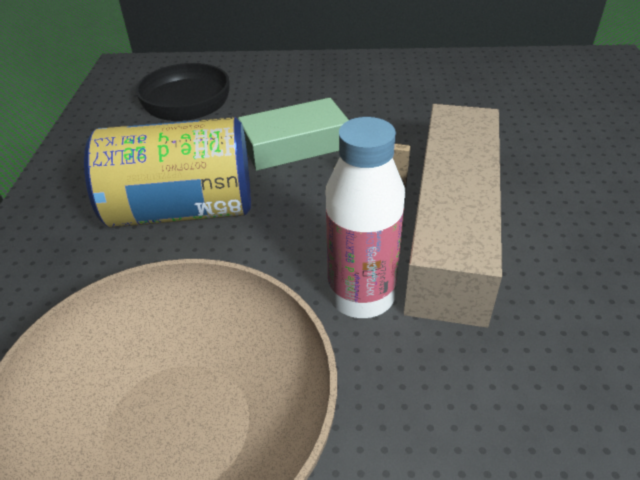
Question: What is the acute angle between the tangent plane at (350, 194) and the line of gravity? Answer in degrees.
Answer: 21

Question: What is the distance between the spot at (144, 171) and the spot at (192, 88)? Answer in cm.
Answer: 23.6

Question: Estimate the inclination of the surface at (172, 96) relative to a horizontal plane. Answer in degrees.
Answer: 0

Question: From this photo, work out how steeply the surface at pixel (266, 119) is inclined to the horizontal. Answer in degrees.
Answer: 0

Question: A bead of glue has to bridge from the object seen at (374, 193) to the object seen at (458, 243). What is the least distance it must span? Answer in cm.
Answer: 0.7

